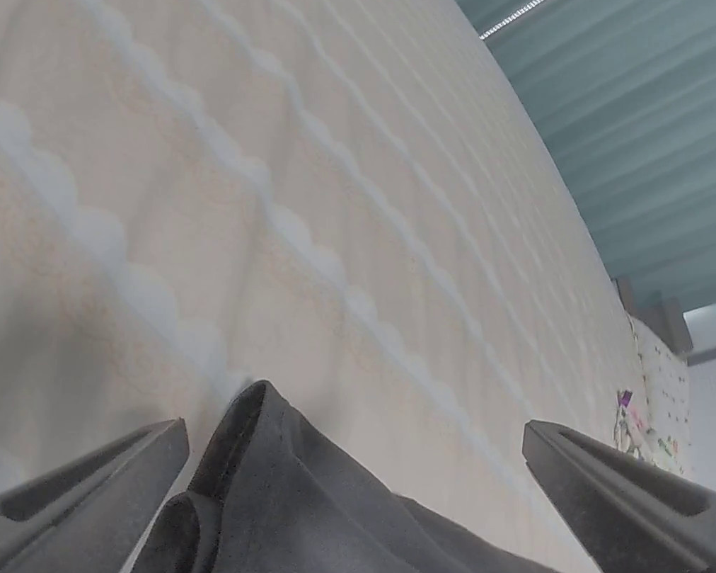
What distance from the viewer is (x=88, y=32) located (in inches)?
4.78

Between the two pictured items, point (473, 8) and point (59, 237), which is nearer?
point (59, 237)

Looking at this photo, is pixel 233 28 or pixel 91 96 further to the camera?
pixel 233 28

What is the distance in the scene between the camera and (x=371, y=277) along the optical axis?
0.711ft

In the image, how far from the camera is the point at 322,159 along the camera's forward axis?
0.709ft

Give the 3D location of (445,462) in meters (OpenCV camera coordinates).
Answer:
(0.055, 0.112, 0.218)

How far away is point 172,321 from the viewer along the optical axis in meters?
0.126

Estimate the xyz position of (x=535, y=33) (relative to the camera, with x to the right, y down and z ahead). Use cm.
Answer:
(67.3, -93.1, 109.8)

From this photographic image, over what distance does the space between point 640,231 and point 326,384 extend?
1.877m

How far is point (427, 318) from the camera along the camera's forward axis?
0.246 m

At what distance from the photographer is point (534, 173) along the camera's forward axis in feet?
2.336

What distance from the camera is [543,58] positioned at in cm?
114.9

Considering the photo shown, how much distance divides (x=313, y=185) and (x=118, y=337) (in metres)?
0.132

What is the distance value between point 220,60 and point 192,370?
16.8 centimetres

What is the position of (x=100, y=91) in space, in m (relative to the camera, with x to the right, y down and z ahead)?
(-0.111, -0.081, 0.123)

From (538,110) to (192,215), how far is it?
1.557m

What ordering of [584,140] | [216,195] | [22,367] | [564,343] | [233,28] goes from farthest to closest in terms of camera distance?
[584,140], [564,343], [233,28], [216,195], [22,367]

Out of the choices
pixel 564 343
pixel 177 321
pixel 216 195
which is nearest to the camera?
pixel 177 321

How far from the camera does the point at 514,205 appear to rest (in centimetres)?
48.6

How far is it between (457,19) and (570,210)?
0.606m

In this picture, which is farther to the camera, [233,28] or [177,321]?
[233,28]

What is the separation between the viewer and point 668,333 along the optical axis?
147.0 cm

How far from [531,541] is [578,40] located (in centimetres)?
152.4
